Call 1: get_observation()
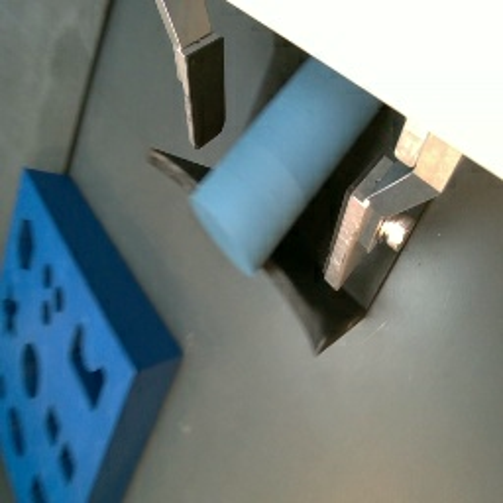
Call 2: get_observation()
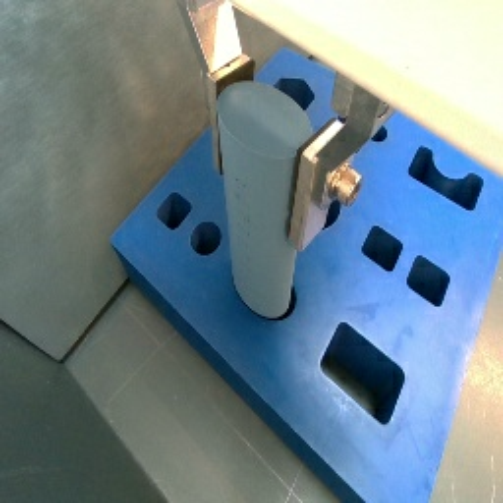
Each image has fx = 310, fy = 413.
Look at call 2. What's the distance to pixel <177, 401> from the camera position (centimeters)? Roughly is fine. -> approximately 22cm
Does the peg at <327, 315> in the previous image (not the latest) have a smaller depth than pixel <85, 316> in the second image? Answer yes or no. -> yes
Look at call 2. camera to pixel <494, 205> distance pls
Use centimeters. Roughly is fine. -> approximately 23cm
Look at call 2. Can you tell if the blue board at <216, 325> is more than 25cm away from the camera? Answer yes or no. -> no
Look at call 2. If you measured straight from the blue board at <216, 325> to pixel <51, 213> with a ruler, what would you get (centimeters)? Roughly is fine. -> approximately 14cm
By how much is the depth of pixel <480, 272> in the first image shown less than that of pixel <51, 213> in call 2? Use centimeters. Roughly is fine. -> 8cm
